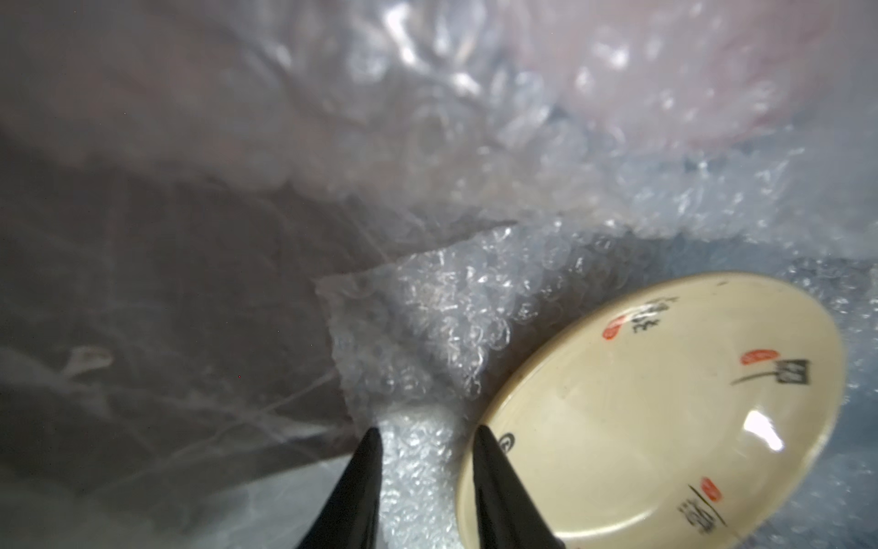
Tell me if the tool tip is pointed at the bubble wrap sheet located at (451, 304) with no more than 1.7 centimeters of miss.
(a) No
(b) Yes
(a)
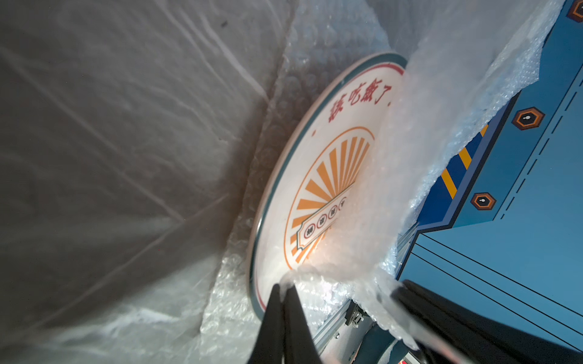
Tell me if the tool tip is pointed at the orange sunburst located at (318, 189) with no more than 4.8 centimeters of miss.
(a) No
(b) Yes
(b)
